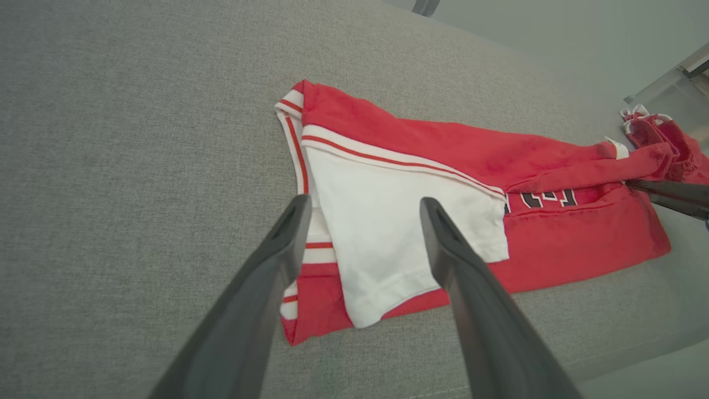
* **the sleeve @ (381, 221) camera range:** 18 centimeters
* **the spot at (587, 371) to the sleeve @ (381, 221) straight line:** 25 centimeters
* **far object the spot at (119, 121) vs the spot at (516, 34):** the spot at (516, 34)
* **Euclidean the spot at (421, 385)–the spot at (234, 177):** 19 centimeters
